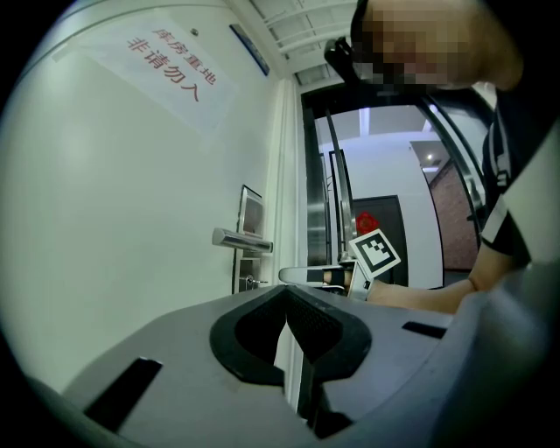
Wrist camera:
Is the distance from the camera to pixel 290,122 smaller than the distance from the camera to pixel 269,226? Return JSON. -> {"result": false}
which of pixel 314,246 and pixel 370,176 does the camera see from farther away
Return JSON. -> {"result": "pixel 370,176"}
What's the distance from my viewpoint to pixel 254,266? [m] A rough figure will do. Return JSON. -> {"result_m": 0.27}
Pixel 366,131 vs pixel 374,267, which is nearer the lens? Return JSON. -> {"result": "pixel 374,267"}
Could you tell me how far apart pixel 290,122 and pixel 374,267 really are? [m] A rough figure will do. Return JSON. -> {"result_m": 0.59}
Give me the direct distance from pixel 254,266 to pixel 269,226. [m] A rough figure will do. Return JSON. -> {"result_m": 0.11}
How far is pixel 314,246 to pixel 366,131? [m] A rough figure will do. Return JSON. -> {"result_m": 4.16}
